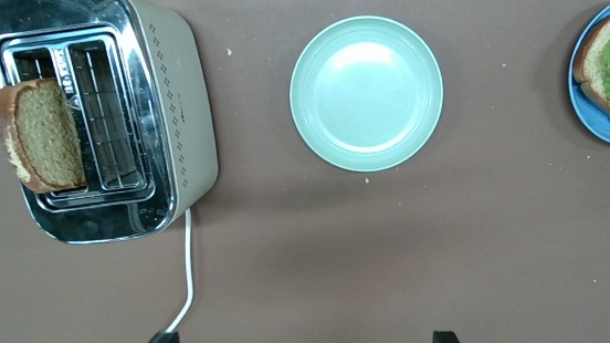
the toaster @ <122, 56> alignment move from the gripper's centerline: 0.186 metres left, then 0.153 metres up
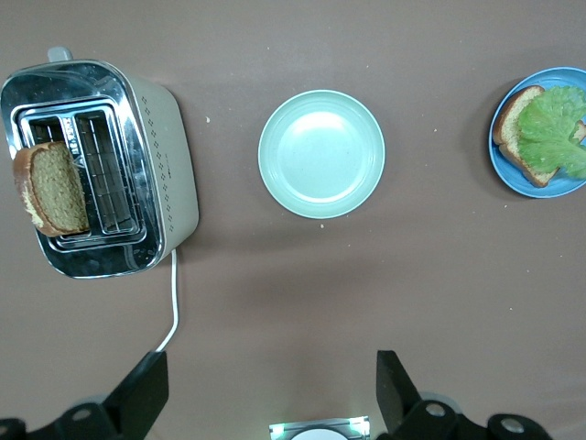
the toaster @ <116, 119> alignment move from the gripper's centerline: 0.189 metres left, then 0.157 metres up
